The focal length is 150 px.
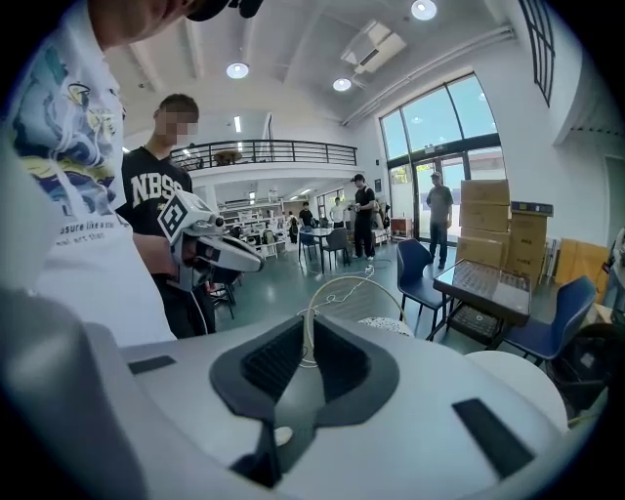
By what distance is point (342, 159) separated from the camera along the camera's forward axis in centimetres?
494.9

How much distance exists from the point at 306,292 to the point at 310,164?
4027mm

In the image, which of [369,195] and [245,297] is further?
[369,195]

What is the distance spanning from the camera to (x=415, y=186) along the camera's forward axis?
12.214 ft

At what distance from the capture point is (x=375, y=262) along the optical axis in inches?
117.54

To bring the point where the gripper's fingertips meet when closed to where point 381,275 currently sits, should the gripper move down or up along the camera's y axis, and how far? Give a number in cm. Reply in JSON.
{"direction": "down", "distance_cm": 43.9}

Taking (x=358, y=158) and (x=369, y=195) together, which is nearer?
(x=369, y=195)

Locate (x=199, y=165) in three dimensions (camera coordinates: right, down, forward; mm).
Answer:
(-3572, -2631, 3712)

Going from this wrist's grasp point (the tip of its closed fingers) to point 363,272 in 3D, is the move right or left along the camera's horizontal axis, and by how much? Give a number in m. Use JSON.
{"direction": "right", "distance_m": 0.972}

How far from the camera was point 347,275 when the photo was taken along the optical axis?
2.57 meters

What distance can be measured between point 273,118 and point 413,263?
19.824ft

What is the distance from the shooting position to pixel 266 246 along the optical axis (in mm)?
4126

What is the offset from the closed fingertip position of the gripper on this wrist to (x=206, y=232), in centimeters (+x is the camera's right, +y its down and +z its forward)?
(-15.9, -7.6, 10.0)

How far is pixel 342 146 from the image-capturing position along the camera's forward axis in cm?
499.2

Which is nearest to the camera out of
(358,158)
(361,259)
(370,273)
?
(370,273)

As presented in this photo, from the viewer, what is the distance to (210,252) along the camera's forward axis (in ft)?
0.64

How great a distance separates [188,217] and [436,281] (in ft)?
3.90

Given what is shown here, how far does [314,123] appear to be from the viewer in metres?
4.63

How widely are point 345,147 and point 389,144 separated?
1699 mm

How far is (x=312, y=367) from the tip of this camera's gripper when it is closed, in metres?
1.24

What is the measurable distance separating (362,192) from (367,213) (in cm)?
45.1

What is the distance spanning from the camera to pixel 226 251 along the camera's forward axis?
0.640ft

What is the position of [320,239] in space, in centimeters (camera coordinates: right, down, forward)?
(19.8, -15.1, 293.1)

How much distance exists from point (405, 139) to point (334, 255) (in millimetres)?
4309

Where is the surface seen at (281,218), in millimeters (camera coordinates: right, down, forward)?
(-949, -946, 4692)

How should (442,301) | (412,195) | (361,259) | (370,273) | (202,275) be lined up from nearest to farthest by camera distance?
(202,275) → (442,301) → (370,273) → (361,259) → (412,195)
